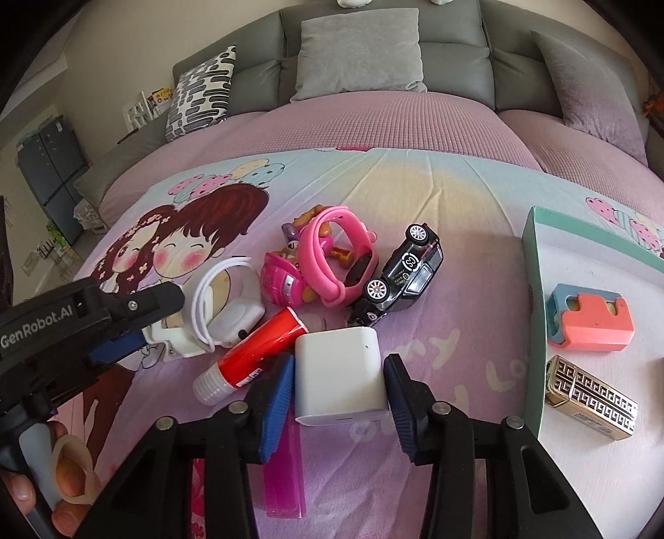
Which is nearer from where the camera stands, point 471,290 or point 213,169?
point 471,290

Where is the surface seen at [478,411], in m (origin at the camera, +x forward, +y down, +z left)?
(0.103, 0.059, -0.070)

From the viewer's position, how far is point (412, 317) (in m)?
0.14

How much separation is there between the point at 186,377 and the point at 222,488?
121mm

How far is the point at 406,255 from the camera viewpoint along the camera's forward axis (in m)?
0.13

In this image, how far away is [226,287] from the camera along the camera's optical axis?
18.2 centimetres

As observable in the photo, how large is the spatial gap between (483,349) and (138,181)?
99.3 cm

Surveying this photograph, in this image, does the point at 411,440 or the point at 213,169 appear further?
the point at 213,169

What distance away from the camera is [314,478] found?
0.10 metres

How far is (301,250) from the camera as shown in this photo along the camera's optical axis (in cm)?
13.5

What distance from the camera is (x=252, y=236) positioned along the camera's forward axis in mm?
207

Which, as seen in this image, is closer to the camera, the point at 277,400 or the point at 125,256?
the point at 277,400

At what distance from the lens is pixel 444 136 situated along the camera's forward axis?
1.012ft

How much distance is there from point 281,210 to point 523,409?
0.24 meters

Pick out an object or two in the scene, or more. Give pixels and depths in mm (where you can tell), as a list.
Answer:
- white charger cube (338,365): 110 mm
- black toy car (399,274): 128 mm
- pink watch (340,265): 170 mm
- pink translucent stick (286,469): 98 mm
- coral-and-blue block (589,319)
- teal-rimmed white box (535,290): 110 mm

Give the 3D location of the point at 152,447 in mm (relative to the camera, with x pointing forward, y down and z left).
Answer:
(51, 46, 55)

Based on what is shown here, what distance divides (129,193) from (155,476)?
970mm

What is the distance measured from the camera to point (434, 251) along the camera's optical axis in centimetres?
13.7
